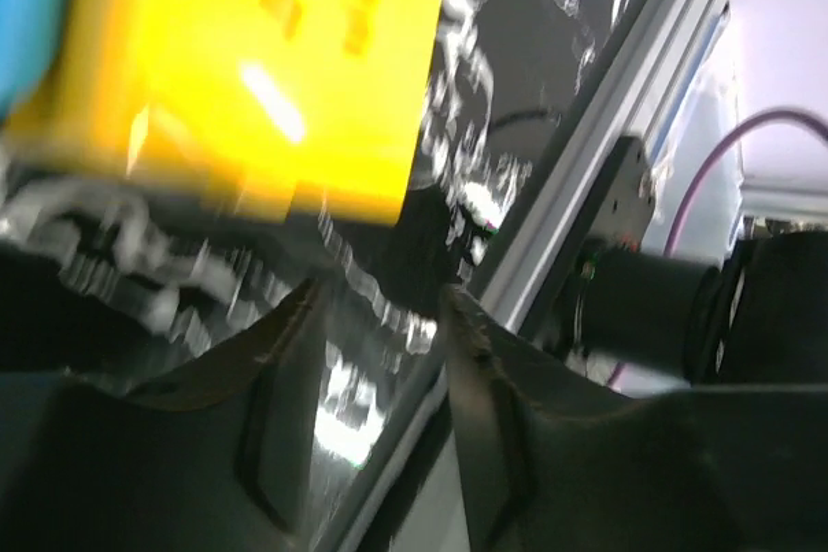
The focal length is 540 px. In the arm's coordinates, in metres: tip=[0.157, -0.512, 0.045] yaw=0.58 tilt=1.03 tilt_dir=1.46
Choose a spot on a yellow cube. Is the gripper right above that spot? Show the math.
Yellow cube: at (247, 51)
Where the gripper would land: (317, 279)
Gap right in the picture ≈ -0.061 m
Gap up in the picture ≈ 0.054 m
Picture right, in the arm's axes = (cos(yaw), sin(yaw)) = (cos(0.58), sin(0.58)) = (0.836, 0.548)
Picture up, in the arm's axes = (-sin(yaw), cos(yaw)) = (-0.548, 0.836)
Move = gap right × picture right + gap up × picture up = -0.061 × (0.836, 0.548) + 0.054 × (-0.548, 0.836) = (-0.081, 0.012) m
Target = tip + move = (0.157, -0.512) + (-0.081, 0.012) = (0.076, -0.500) m
Length of the move = √((-0.081)² + 0.012²) = 0.082 m
Lined up (within 0.02 m)? 0.082 ≥ 0.02, so no
